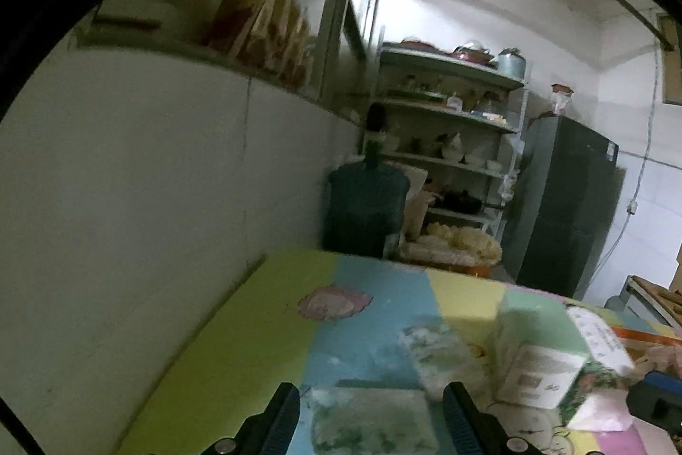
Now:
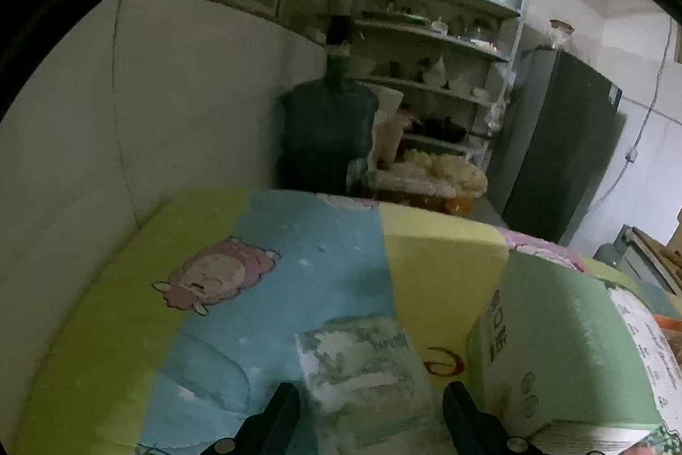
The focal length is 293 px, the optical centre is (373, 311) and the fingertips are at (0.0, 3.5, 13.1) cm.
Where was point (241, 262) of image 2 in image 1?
[347, 298]
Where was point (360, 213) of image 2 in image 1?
[415, 273]
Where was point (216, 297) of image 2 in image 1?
[338, 316]
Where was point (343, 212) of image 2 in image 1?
[403, 271]
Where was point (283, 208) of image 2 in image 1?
[363, 269]
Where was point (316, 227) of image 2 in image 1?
[388, 280]
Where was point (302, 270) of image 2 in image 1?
[388, 305]
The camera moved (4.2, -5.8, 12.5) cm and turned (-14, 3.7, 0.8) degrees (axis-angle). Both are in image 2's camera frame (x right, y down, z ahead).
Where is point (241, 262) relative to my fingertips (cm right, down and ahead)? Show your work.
Match in image 1: (347, 298)
Lens distortion: too large to triangulate
Estimated depth ~ 19.0 cm
Right of the camera ~ -9.4 cm
Down from the camera ~ -3.5 cm
From the fingertips = (right, down, depth) - fingertips = (-9.4, -3.5, 19.0) - (0.0, 3.5, 13.1) = (-9.4, -7.0, 5.9) cm
Between the fingers? no
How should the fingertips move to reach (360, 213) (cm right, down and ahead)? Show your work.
Match in image 1: (415, 273)
Lens distortion: small
With the camera's turn undone = (415, 273) rotated by (14, -3.7, -0.8) degrees = (397, 196)
Parallax in x = 397 - 360 = 37 px
Pixels from centre = 397 - 373 = 24 px
Depth = (focal length * move right - pixels from centre * move ahead) / parallax = (293 * 4.2 - 24 * 12.5) / 37 = (1230.6 - 300) / 37 = 930.6 / 37 = 25.2 cm
Right of the camera ~ -1.1 cm
Down from the camera ~ -8.7 cm
From the fingertips = (right, down, depth) - fingertips = (-1.1, -8.7, 25.2) - (0.0, 3.5, 13.1) = (-1.1, -12.2, 12.1) cm
Between the fingers? no
